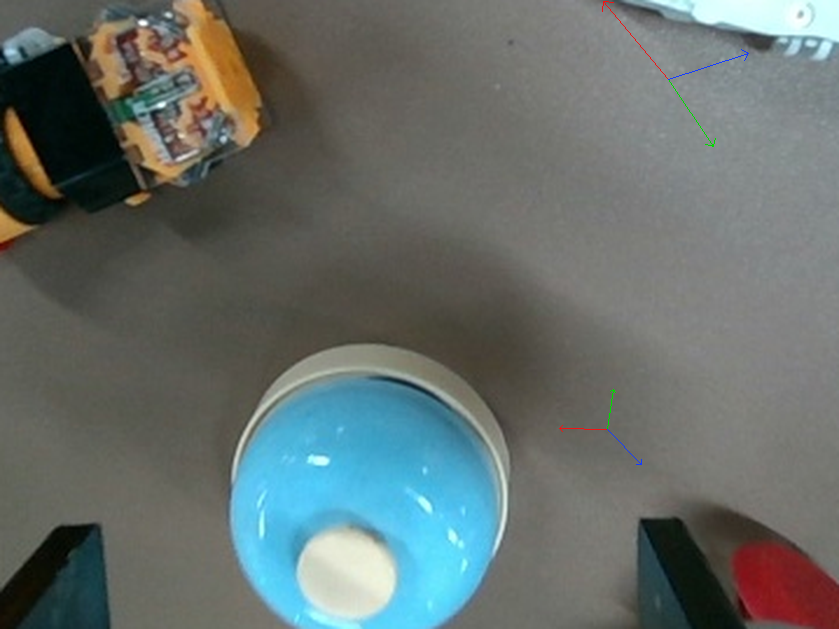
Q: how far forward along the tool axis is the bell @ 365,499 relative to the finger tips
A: 1.6 centimeters
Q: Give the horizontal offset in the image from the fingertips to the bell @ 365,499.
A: Left: 0.2 centimeters
